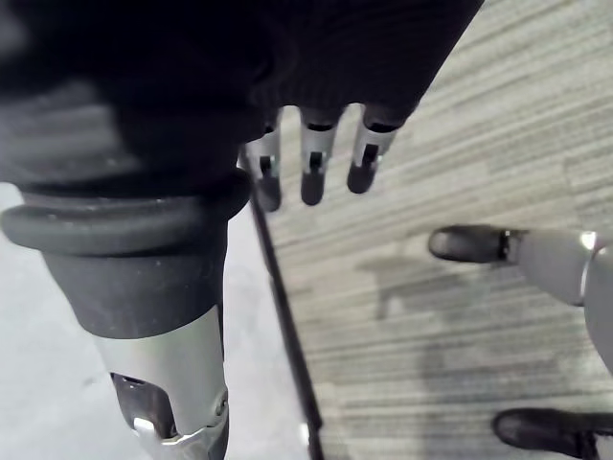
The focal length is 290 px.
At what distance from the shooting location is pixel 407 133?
543 millimetres

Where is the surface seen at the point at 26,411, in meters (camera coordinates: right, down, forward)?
(-0.243, 0.153, 0.249)

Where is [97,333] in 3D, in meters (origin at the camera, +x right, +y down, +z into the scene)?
(-0.043, 0.020, 0.062)

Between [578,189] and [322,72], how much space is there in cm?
56.7

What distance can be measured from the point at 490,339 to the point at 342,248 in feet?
0.997

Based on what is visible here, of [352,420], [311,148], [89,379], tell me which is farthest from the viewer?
[352,420]

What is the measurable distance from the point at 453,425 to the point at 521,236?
0.355 metres

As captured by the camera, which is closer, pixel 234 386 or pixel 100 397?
pixel 100 397

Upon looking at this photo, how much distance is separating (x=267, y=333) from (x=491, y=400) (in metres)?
0.414

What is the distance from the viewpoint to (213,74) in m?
0.048

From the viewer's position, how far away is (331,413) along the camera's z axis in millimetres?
616

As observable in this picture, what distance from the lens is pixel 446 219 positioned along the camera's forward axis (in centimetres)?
51.5

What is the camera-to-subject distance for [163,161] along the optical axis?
1.91 inches

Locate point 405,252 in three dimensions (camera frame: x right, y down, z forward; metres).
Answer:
(0.206, 0.022, 0.546)

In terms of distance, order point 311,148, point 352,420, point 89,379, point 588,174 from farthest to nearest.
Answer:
point 352,420, point 588,174, point 89,379, point 311,148

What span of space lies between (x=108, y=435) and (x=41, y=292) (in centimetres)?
16.6

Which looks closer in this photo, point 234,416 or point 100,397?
point 100,397

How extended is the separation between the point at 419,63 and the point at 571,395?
613 mm

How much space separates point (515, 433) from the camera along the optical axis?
459 millimetres

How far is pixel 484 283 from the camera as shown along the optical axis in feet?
1.610

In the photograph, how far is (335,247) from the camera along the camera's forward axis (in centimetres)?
60.9

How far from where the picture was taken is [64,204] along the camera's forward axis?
0.162ft

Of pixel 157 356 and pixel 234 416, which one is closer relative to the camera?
pixel 157 356
